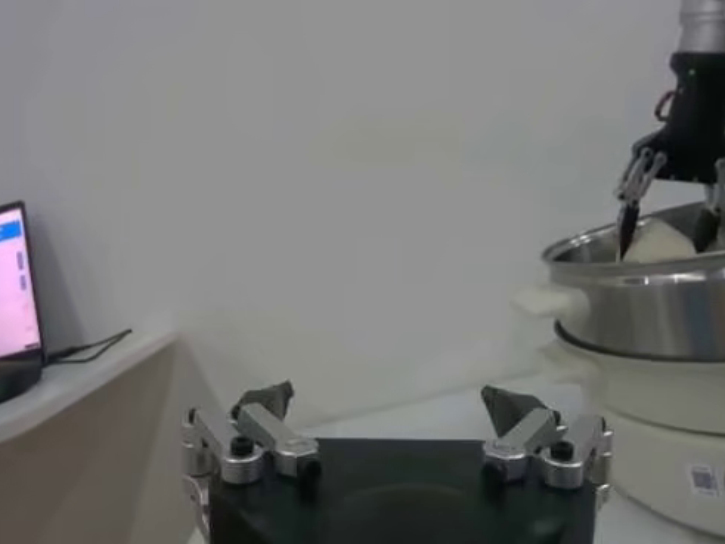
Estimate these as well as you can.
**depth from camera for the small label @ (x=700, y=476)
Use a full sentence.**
The photo places the small label @ (x=700, y=476) at a depth of 335 mm.

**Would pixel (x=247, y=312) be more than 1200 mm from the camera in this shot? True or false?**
False.

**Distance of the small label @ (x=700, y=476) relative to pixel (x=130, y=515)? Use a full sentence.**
A straight line from pixel (x=130, y=515) to the small label @ (x=700, y=476) would be 858 mm long.

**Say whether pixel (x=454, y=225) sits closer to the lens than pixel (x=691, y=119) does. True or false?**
False.

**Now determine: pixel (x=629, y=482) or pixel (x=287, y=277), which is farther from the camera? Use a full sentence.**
Between pixel (x=629, y=482) and pixel (x=287, y=277), the more distant from the lens is pixel (x=287, y=277).

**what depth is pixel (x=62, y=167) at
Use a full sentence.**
From the lens, pixel (x=62, y=167) is about 766 mm away.

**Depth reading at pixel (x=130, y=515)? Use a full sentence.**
The camera is separated from pixel (x=130, y=515) by 837 mm.

